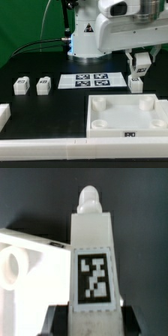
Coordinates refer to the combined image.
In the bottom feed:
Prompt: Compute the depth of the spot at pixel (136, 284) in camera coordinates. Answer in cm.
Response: 20.5

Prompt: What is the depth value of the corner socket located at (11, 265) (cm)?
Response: 18.1

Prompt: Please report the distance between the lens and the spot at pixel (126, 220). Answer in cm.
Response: 19.3

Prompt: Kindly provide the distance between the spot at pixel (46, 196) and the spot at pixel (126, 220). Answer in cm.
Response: 12.7

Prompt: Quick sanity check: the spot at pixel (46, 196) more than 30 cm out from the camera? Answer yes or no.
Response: No

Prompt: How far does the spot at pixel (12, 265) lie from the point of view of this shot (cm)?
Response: 18.1

